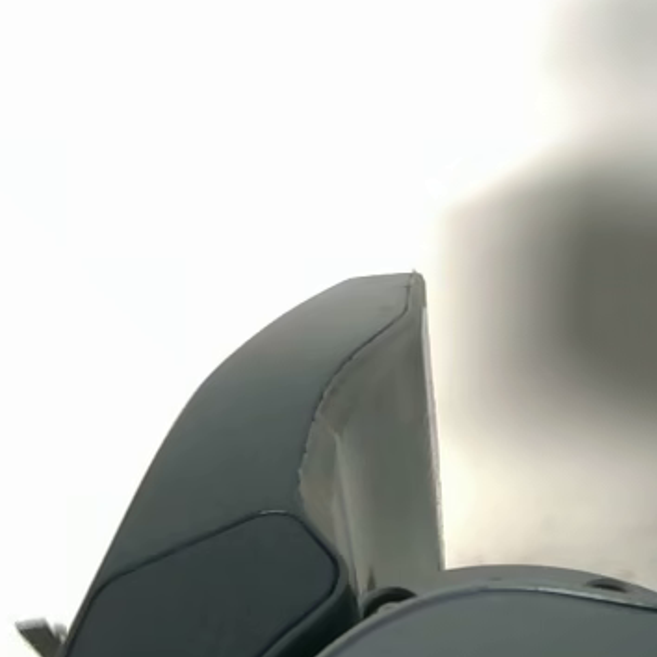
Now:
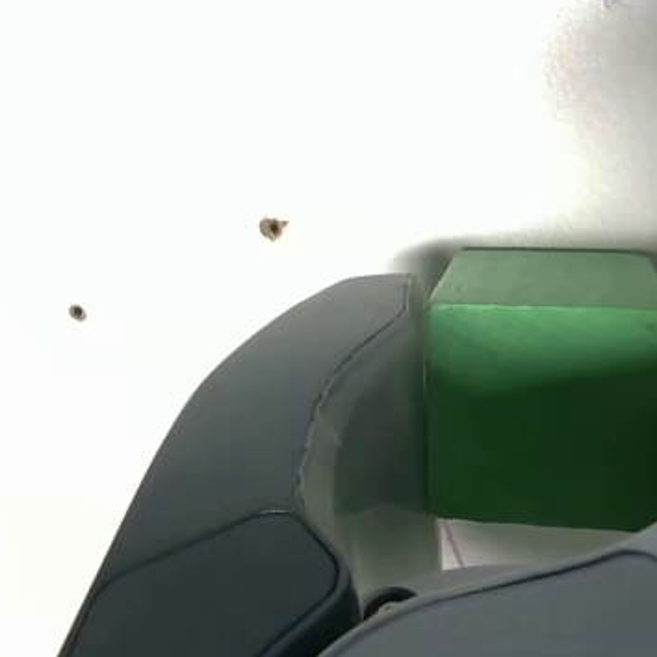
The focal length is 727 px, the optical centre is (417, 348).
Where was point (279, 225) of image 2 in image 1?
out of view
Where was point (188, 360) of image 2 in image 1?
out of view
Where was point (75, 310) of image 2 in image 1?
out of view
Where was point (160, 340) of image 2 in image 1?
out of view
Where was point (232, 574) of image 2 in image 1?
on the gripper
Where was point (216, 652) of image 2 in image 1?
on the gripper
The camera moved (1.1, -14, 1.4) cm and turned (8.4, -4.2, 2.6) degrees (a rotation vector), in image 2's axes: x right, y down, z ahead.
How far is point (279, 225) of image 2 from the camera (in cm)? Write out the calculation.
Match in image 1: out of view, so can't triangulate
Estimated depth ≈ 16.3 cm
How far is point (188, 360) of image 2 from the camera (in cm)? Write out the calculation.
Match in image 1: out of view, so can't triangulate
Estimated depth ≈ 18.0 cm
